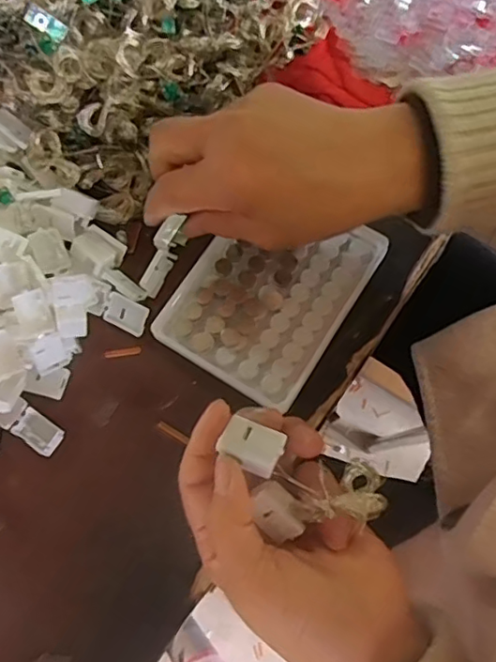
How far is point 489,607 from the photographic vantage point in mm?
278

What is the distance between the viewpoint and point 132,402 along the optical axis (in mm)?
342

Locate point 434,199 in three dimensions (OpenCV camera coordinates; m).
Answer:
(0.087, -0.061, 0.268)

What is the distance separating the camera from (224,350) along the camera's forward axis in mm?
336

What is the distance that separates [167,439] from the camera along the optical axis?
336 millimetres

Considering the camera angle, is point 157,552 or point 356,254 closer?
point 157,552

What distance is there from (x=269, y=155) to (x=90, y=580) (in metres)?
0.248

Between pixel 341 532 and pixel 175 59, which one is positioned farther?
pixel 175 59

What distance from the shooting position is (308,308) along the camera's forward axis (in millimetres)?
344

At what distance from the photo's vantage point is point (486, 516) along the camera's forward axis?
251 mm

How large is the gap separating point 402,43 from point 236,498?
0.353m

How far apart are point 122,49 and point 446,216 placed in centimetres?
19.1

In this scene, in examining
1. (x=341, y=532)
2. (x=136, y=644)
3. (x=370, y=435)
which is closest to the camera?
(x=341, y=532)

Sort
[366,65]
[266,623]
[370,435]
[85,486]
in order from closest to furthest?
[266,623]
[85,486]
[366,65]
[370,435]

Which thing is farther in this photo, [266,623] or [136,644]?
[136,644]

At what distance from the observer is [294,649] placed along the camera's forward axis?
0.234 metres

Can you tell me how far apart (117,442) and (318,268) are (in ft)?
0.533

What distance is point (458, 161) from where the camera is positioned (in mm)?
257

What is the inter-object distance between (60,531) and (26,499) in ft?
0.091

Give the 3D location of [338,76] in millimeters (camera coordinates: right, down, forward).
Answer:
(64, -180, 405)

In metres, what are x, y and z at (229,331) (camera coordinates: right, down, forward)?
(-0.011, 0.000, 0.336)

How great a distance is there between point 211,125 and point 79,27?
13.7 cm

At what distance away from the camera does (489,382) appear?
437mm
